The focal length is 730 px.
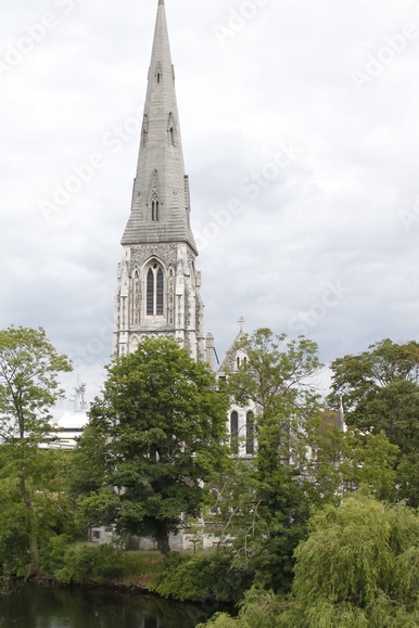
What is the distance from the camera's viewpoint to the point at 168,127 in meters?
56.3

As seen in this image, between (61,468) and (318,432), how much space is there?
14.6 meters

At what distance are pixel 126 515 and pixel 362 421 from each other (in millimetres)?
14755

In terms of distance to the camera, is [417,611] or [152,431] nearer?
[417,611]

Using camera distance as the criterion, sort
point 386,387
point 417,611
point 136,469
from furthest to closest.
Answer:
point 386,387, point 136,469, point 417,611

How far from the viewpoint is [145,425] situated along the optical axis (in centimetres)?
3325

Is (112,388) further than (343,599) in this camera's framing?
Yes

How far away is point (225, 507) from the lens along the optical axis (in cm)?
2657

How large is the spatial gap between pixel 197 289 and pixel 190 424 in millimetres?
23157

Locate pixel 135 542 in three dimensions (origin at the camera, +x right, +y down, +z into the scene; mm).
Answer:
(-4080, 12630, 38835)

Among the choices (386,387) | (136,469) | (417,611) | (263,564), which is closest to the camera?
(417,611)

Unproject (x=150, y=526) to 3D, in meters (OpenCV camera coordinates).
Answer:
(-2.67, 9.67, 32.10)

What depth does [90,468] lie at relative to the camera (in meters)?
32.8

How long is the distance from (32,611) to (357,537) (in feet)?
50.2

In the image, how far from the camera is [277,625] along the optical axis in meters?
21.0

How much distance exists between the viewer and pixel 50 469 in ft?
117

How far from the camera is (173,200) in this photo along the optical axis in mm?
54927

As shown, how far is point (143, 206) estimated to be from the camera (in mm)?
55106

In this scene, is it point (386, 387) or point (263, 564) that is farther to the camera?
point (386, 387)

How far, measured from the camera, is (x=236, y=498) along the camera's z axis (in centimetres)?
2609

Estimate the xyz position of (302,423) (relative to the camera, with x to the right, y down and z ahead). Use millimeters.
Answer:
(3611, 4314, 28380)

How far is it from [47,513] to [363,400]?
18.7m

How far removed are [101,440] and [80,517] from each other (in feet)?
12.1
